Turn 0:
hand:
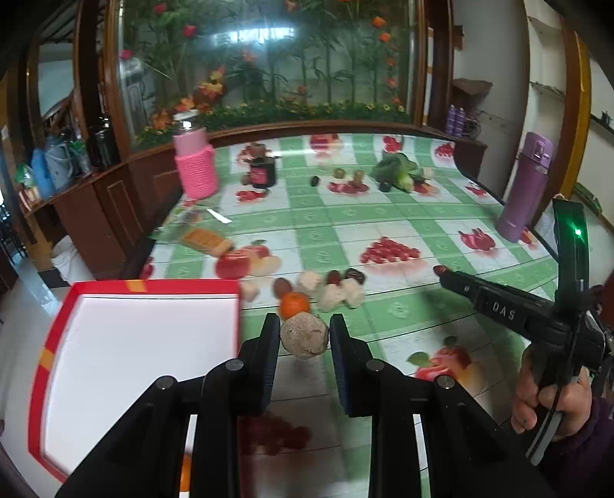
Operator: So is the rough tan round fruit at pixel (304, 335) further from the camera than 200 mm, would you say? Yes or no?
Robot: No.
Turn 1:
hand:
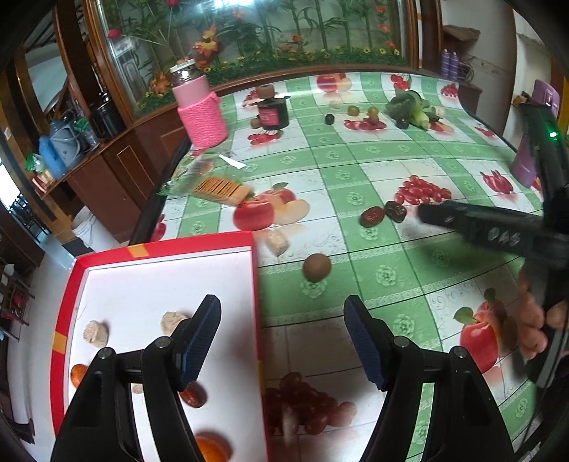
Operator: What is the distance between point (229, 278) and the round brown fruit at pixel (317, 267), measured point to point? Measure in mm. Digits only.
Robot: 81
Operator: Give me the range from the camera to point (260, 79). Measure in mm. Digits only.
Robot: 904
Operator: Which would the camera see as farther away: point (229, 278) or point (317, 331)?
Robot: point (229, 278)
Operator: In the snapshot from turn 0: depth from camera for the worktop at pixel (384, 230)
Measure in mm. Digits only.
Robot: 356
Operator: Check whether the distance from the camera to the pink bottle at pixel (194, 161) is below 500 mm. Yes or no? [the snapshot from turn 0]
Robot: Yes.
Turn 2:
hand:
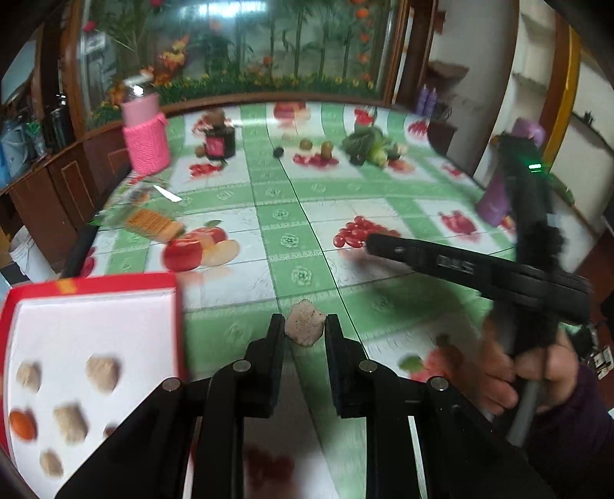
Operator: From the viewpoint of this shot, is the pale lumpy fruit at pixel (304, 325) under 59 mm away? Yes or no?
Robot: No.
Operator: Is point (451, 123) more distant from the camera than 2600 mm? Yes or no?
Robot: No.
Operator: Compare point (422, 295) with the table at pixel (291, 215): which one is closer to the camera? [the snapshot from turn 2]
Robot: point (422, 295)
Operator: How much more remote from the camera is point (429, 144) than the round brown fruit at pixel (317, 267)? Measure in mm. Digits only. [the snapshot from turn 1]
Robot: 119
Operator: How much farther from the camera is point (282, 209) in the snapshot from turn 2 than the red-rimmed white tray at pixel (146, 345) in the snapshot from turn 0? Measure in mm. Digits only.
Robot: 100
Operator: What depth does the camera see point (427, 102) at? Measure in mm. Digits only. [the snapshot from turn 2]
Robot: 1133
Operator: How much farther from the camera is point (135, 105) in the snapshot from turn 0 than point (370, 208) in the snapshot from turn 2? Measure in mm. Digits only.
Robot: 532
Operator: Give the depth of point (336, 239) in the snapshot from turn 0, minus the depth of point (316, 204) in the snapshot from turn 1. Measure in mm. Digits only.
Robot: 91
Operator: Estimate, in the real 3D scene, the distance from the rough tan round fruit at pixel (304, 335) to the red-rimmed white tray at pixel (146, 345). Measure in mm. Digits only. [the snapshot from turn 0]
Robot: 196
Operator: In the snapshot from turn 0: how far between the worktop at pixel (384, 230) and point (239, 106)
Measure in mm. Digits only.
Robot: 1176
